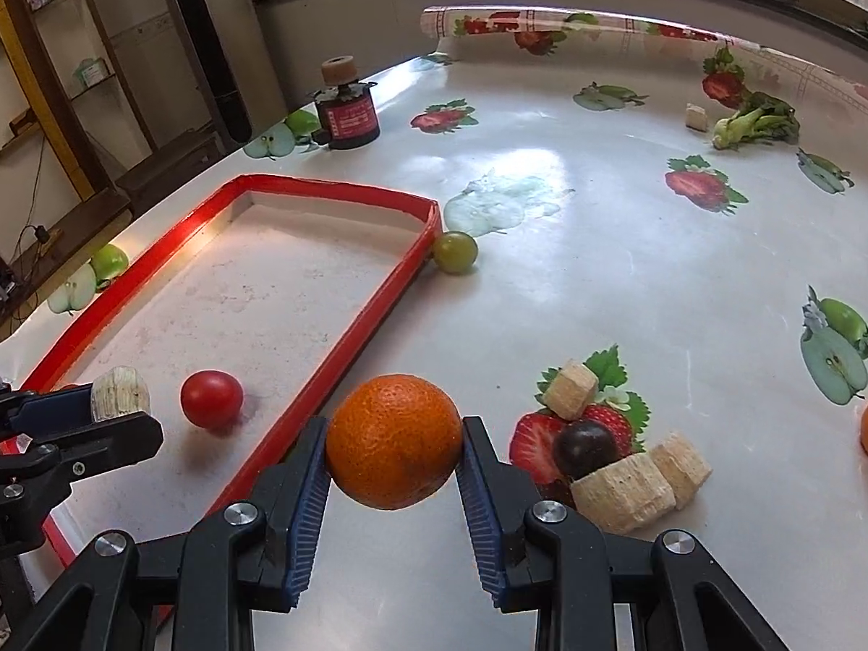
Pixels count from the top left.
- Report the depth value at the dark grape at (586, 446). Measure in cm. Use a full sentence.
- In camera coordinates, the dark grape at (586, 446) has a depth of 16.1 cm.
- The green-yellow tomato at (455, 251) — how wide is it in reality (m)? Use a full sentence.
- Side to side, the width of the green-yellow tomato at (455, 251) is about 0.028 m.
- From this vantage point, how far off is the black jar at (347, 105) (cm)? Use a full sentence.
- Seen from the camera, the black jar at (347, 105) lies at a depth of 39.6 cm.
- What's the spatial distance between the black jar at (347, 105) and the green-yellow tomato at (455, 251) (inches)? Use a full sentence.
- The vector from the black jar at (347, 105) to the green-yellow tomato at (455, 251) has a length of 8.9 in.
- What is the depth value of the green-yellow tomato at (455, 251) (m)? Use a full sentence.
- The green-yellow tomato at (455, 251) sits 0.263 m from the camera.
